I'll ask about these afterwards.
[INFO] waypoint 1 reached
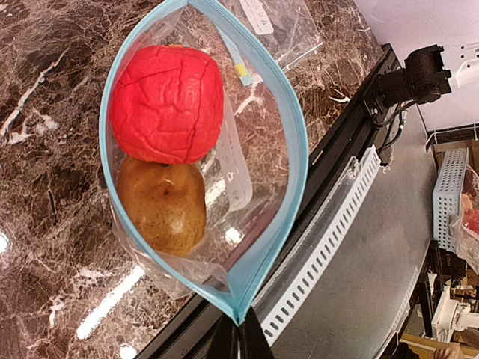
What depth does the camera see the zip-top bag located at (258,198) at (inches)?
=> 9.8 inches
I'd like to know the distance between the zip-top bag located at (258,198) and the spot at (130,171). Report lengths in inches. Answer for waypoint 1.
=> 5.4 inches
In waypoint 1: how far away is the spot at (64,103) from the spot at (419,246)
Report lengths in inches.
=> 28.7 inches
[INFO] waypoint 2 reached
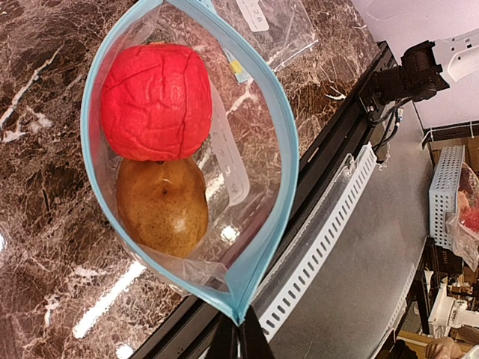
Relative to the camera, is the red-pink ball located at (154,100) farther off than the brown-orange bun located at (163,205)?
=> No
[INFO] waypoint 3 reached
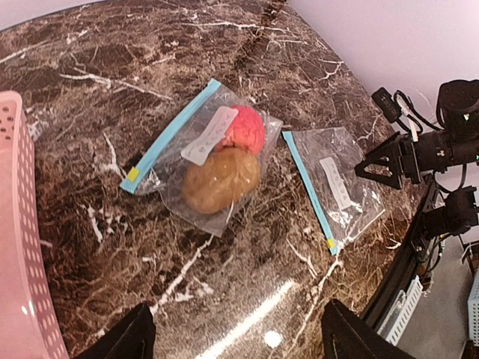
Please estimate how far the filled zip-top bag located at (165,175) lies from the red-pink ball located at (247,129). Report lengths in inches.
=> 4.3 inches
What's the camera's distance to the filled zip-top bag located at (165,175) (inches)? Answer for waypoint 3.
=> 11.6 inches
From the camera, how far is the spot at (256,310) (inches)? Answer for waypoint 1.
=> 9.8 inches
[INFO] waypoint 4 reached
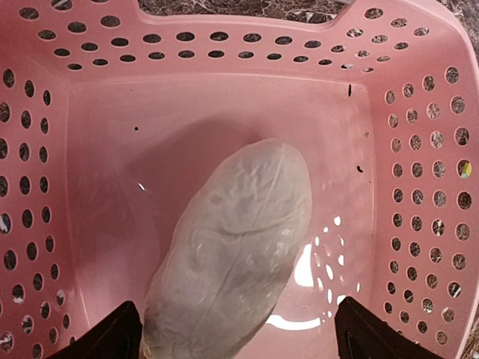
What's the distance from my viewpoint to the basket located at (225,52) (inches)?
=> 4.5 inches
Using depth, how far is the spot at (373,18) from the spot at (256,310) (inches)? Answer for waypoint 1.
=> 26.9 inches
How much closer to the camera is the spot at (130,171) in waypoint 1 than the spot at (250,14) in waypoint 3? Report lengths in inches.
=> 14.6 inches
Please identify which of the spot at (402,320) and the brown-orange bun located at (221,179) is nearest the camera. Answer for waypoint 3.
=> The brown-orange bun located at (221,179)
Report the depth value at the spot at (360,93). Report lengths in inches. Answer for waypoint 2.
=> 15.0 inches
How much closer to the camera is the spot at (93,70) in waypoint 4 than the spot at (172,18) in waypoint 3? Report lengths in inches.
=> 11.6 inches
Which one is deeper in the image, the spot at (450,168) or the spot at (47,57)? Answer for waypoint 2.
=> The spot at (450,168)
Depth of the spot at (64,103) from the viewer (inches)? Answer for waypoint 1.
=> 6.7 inches
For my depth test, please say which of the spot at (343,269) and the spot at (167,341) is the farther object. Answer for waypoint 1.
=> The spot at (343,269)
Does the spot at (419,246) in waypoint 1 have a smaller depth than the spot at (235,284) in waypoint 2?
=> No
